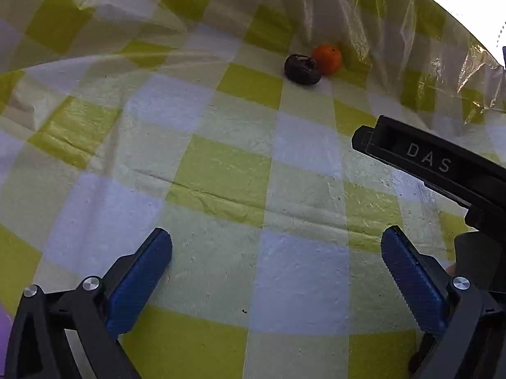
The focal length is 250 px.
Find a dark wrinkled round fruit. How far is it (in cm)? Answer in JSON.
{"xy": [301, 70], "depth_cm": 25.1}
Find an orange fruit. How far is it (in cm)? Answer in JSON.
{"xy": [326, 55], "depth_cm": 28.0}
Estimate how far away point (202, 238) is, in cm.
12.5
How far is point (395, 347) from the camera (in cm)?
11.3
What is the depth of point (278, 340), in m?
0.102
